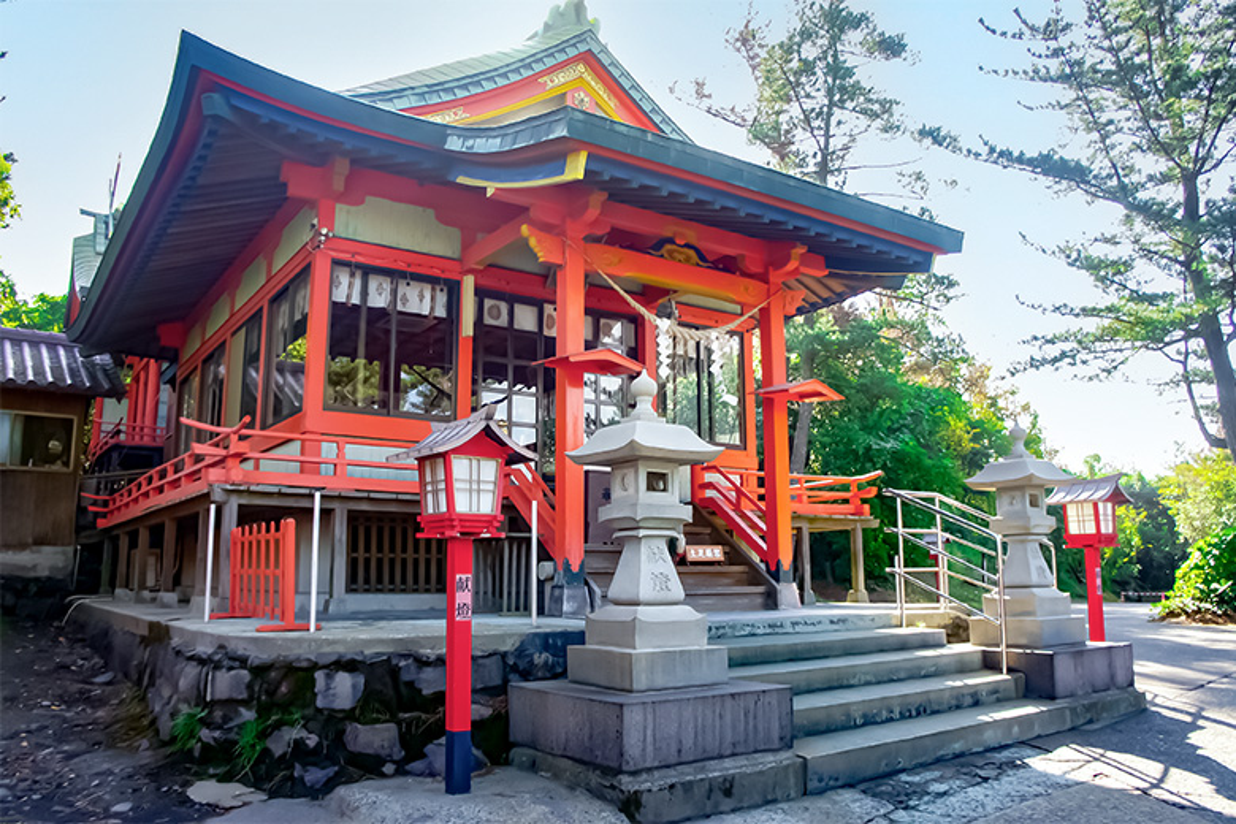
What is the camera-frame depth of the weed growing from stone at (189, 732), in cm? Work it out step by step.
Opposite edges: (193, 707), (181, 752)
True size across the view ≈ 33.1 cm
Apparent size = √((193 − 181)² + (752 − 707)²) = 47 px
Focal length ≈ 870 px
Distance from the camera = focal length × true size / apparent size = 870 × 33.1 / 47 = 612.7 cm
